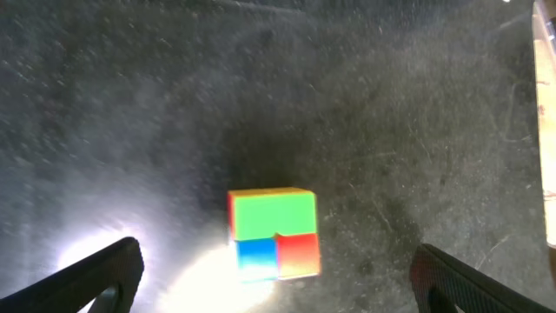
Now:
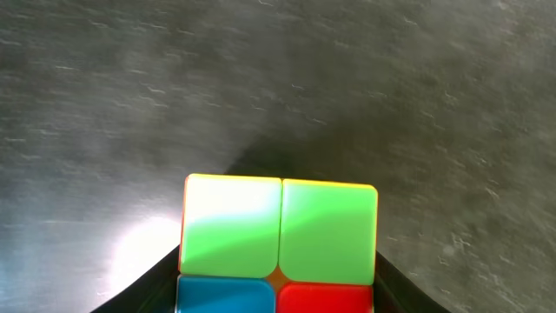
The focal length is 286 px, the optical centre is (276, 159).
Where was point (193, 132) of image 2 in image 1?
[180, 145]
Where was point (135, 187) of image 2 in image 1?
[142, 177]
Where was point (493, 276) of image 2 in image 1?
[350, 233]
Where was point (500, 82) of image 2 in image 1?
[360, 123]
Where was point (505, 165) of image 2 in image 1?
[360, 171]
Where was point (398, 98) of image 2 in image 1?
[302, 130]
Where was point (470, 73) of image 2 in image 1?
[344, 118]
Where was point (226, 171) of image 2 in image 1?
[199, 169]
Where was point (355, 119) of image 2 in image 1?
[277, 141]
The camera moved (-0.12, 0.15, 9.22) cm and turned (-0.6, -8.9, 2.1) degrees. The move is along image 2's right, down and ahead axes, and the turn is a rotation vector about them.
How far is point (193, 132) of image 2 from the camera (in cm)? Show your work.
In image 1: (180, 145)
Lens distortion: small
Corrected for the turn = (180, 145) rotated by (0.6, 8.9, -2.1) degrees = (227, 145)
Disparity in x = 227 − 193 = 34 px
Pixels from centre = 227 − 276 = -49 px
Depth = (focal length × move right − pixels from centre × move ahead) ÷ disparity = (286 × (-0.12) − (-49) × 9.22) ÷ 34 = (-34.32 − (-451.78)) ÷ 34 = 417.46 ÷ 34 = 12.3 cm
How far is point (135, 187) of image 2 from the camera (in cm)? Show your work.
In image 1: (142, 177)
Lens distortion: small
Corrected for the turn = (142, 177) rotated by (0.6, 8.9, -2.1) degrees = (194, 177)
Disparity in x = 194 − 135 = 59 px
Pixels from centre = 194 − 276 = -82 px
Depth = (focal length × move right − pixels from centre × move ahead) ÷ disparity = (286 × (-0.12) − (-82) × 9.22) ÷ 59 = (-34.32 − (-756.04)) ÷ 59 = 721.72 ÷ 59 = 12.2 cm
